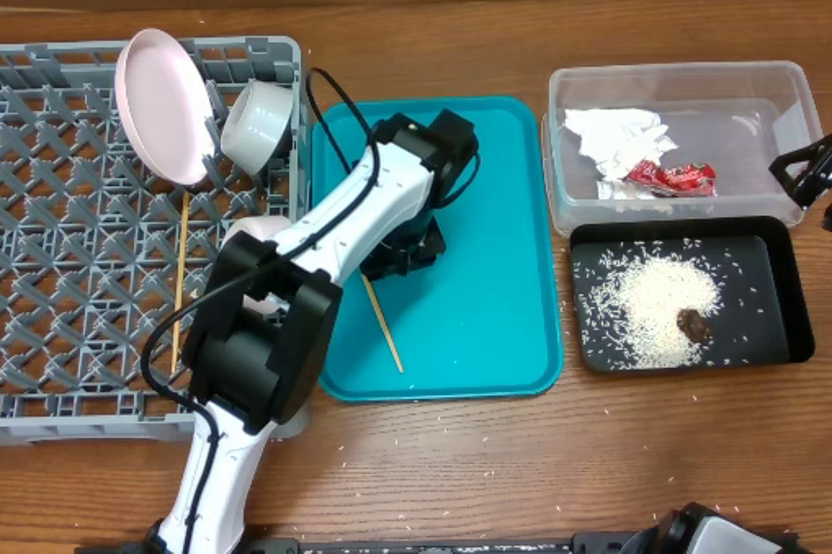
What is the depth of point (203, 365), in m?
0.55
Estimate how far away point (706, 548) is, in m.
0.64
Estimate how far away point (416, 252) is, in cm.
82.6
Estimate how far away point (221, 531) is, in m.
0.65
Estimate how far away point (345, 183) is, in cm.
60.7
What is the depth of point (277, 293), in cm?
56.1
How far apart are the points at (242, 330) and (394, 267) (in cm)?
30.0
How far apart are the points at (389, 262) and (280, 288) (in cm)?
27.7
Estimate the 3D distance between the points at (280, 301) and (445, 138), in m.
0.23
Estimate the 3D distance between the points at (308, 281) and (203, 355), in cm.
10.2
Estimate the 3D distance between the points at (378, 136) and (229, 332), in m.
0.23
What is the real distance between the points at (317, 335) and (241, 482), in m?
0.19
